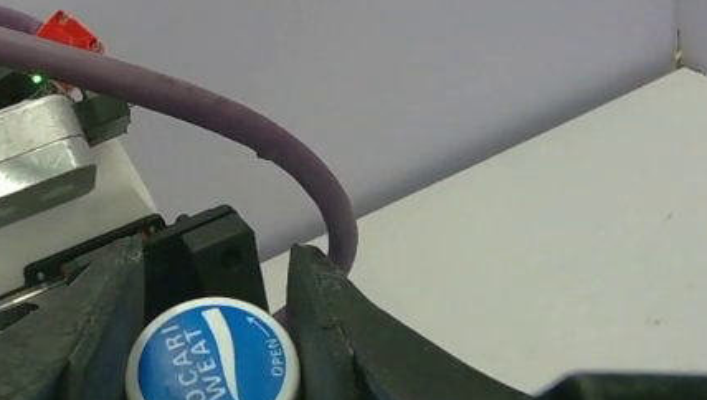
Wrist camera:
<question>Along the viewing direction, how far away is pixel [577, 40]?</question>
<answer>approx. 85.8 cm</answer>
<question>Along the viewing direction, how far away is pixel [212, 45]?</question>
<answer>approx. 68.0 cm</answer>
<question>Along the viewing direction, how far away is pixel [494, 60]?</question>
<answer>approx. 82.5 cm</answer>
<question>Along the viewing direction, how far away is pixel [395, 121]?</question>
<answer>approx. 81.3 cm</answer>
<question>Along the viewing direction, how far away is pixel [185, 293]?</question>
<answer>approx. 23.6 cm</answer>
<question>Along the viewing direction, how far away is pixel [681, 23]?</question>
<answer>approx. 90.6 cm</answer>
